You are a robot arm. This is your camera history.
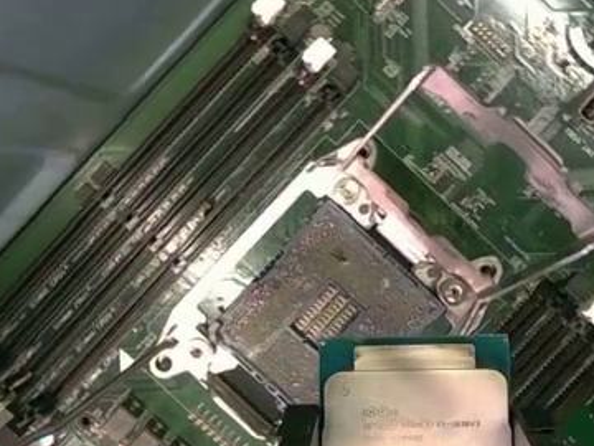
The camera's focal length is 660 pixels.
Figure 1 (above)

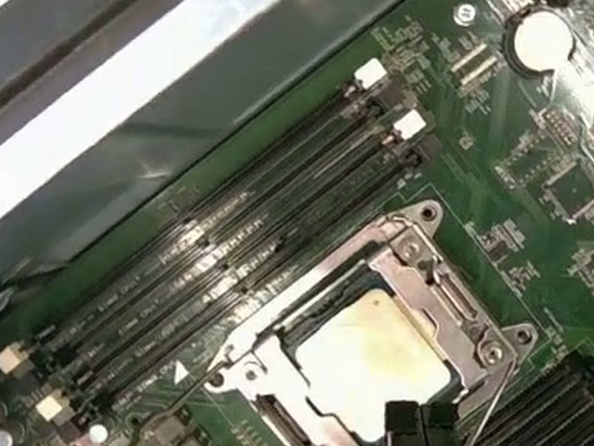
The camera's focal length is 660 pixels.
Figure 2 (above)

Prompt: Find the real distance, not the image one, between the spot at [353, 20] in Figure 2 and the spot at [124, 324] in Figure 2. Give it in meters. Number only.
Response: 0.129

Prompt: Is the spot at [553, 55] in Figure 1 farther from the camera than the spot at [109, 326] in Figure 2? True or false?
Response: False

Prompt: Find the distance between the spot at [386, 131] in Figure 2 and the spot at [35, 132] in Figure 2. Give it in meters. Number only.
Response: 0.148

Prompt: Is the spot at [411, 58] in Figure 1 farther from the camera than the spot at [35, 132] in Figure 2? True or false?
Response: True

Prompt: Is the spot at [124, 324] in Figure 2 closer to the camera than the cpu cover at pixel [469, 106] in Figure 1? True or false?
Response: False

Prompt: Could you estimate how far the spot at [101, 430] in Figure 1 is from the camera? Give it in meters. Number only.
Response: 0.225

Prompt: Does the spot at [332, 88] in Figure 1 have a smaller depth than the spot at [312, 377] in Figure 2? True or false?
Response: True

